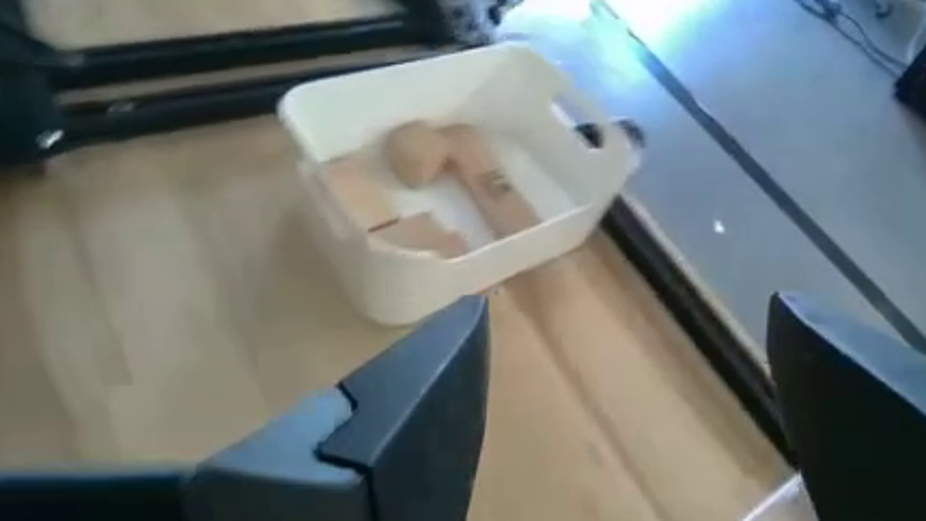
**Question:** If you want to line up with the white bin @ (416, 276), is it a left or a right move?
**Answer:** Left

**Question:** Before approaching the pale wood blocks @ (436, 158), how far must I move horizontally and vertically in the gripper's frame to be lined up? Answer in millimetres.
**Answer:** 108 mm to the left and 94 mm down

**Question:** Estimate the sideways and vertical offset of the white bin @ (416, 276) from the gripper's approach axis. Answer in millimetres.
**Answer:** 96 mm to the left and 121 mm down

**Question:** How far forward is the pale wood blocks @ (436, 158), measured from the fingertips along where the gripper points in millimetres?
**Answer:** 395 mm

